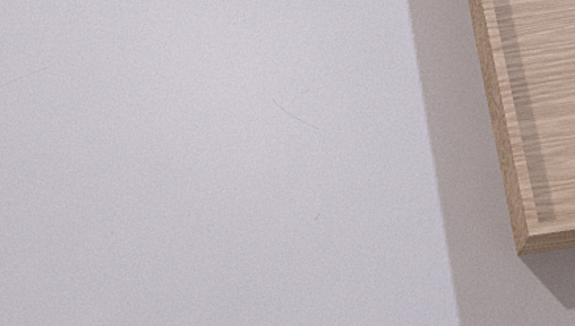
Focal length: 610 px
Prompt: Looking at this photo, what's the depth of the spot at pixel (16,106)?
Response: 11.4 inches

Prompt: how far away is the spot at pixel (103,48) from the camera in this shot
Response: 11.4 inches

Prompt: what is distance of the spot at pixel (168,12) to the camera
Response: 11.4 inches

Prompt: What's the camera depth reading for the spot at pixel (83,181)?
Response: 10.6 inches

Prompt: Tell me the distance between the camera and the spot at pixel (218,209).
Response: 9.9 inches

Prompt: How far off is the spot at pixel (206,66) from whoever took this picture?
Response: 10.9 inches

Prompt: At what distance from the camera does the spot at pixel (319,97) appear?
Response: 10.2 inches

